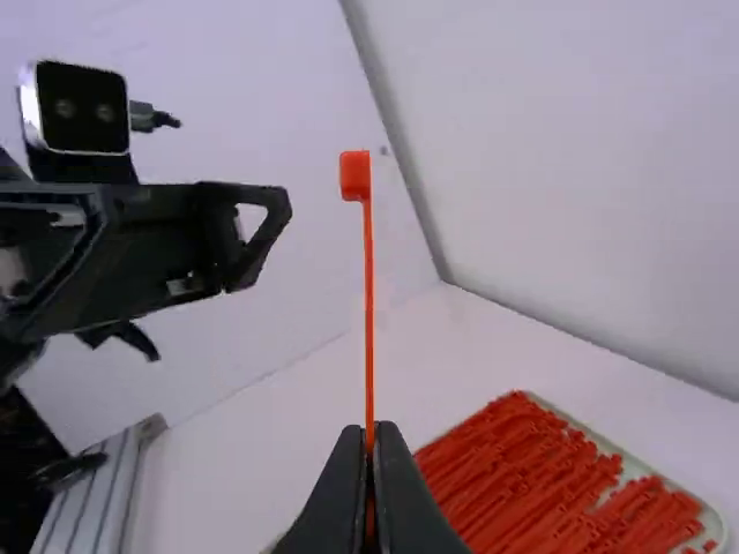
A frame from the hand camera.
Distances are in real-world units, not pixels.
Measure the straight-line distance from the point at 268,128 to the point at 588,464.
701 mm
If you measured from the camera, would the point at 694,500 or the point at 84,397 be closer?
The point at 694,500
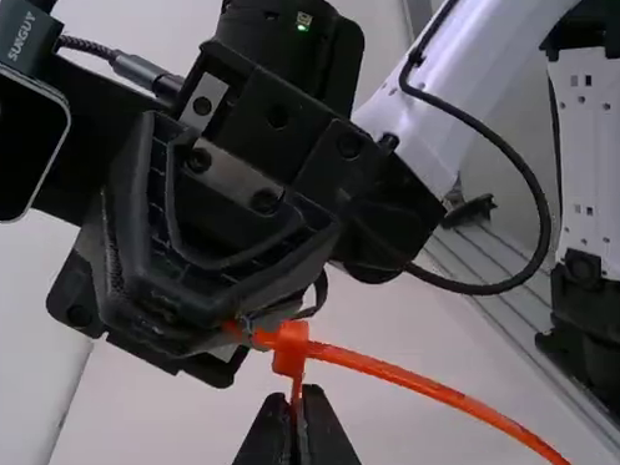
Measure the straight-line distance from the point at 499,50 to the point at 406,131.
80 mm
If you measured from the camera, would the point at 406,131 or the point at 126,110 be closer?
The point at 126,110
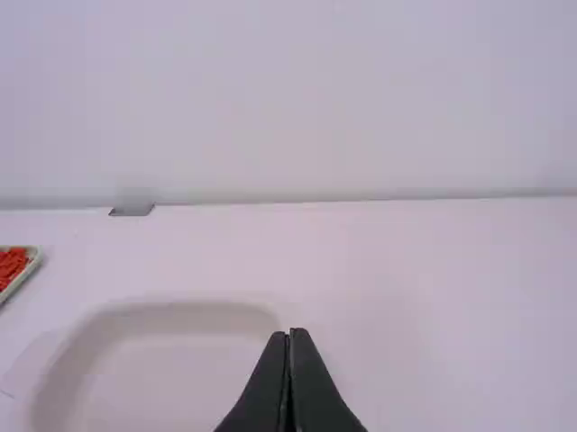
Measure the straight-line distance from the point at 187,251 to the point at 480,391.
354 mm
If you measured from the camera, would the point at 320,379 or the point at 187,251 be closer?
The point at 320,379
